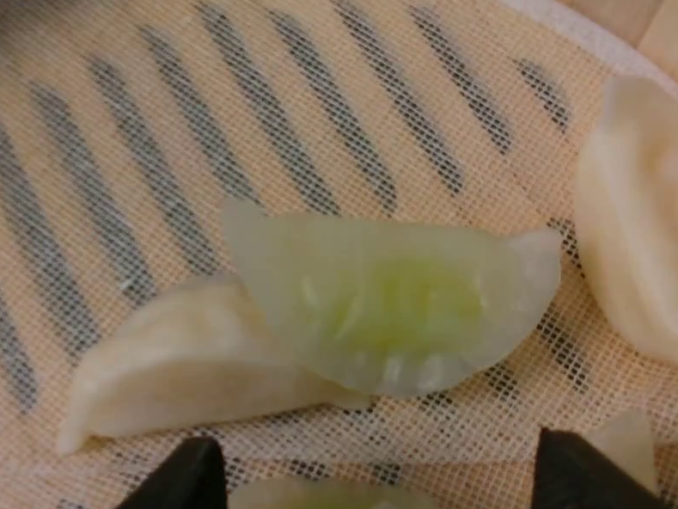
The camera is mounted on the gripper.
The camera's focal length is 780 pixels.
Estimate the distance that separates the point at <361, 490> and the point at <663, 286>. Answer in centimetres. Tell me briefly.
Somewhere around 6.6 centimeters.
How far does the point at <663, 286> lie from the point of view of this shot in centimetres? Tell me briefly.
Estimated at 13.9 centimeters.
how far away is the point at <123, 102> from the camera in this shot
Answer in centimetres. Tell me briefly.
Estimated at 17.2 centimeters.
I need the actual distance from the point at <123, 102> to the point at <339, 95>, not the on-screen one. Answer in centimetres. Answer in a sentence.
It's about 4.7 centimeters.
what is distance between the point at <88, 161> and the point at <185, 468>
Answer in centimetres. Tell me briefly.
Somewhere around 8.9 centimeters.
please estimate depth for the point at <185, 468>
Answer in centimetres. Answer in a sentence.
It's about 10.1 centimeters away.
